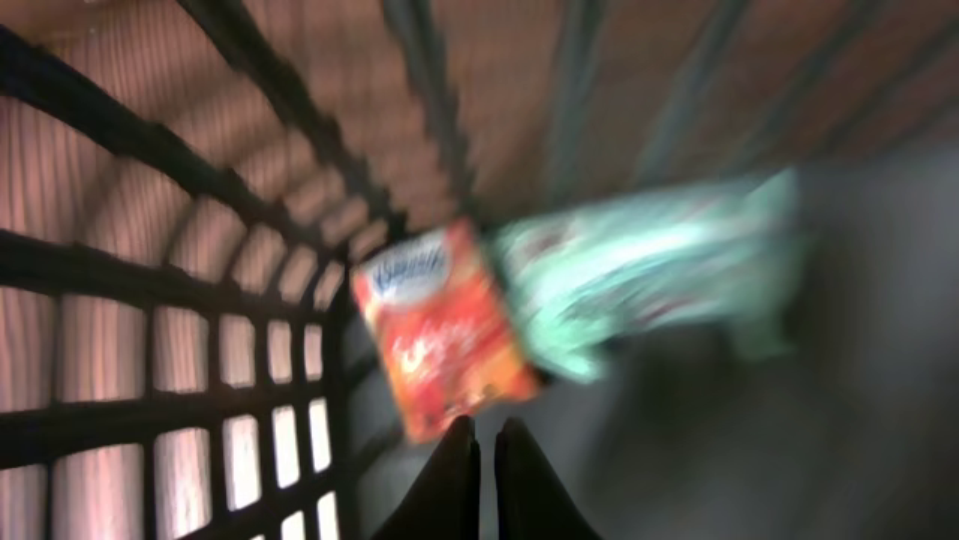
What's the remaining forward stroke to the red-orange packet at 424,285? Use a full sentence.
Moving straight along its axis, the tool tip reaches the level of the red-orange packet at 424,285 after 3.6 inches.
Along the approach vector, what's the offset from the TCP to the mint-green packet at 637,263? Use a full sentence.
The mint-green packet at 637,263 lies ahead of the gripper tips, along the gripper axis, by 3.5 inches.
How far do the fingertips need to slide left or right to match up with the mint-green packet at 637,263? Use a full sentence.
Laterally, the mint-green packet at 637,263 lies away from the gripper tips by 2.2 inches to the right.
Test item: indicate whether the red-orange packet at 424,285 is located left or right of the gripper. Use a full sentence.
In this image, the red-orange packet at 424,285 sits on the gripper's left.
